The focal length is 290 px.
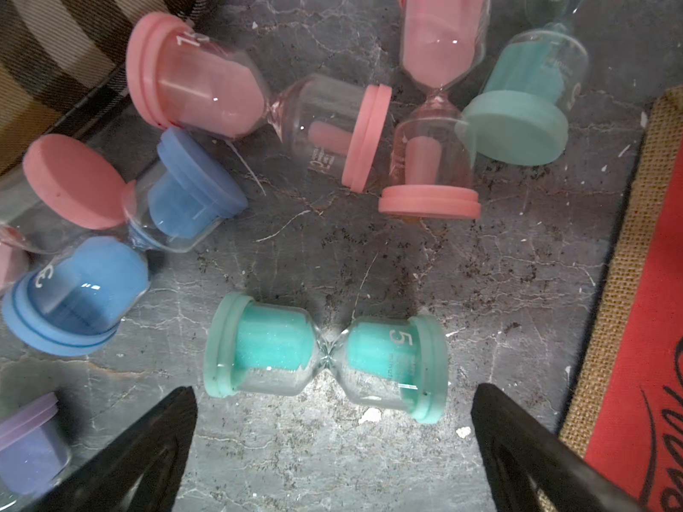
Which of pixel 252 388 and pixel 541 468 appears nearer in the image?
pixel 541 468

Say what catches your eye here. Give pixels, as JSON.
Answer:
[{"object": "red-and-burlap canvas bag", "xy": [678, 266]}]

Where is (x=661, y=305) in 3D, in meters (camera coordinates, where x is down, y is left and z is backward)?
(0.023, -0.162, -0.151)

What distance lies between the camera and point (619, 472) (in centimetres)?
15.4

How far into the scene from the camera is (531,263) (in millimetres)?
156

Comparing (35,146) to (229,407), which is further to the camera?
(229,407)

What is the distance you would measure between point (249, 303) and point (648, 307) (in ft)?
0.661

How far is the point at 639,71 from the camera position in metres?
0.148

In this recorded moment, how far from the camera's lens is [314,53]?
0.145 metres

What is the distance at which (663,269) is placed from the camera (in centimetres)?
15.0

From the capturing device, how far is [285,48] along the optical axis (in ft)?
0.473

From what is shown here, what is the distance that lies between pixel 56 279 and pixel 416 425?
18.6cm

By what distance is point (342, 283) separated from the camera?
0.510 ft

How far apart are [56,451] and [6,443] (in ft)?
0.076

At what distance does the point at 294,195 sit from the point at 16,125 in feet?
0.390

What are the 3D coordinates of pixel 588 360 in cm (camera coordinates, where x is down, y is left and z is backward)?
(5.2, -13.2, -15.9)

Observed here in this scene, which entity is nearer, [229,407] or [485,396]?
[485,396]

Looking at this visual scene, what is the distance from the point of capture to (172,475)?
0.085 metres
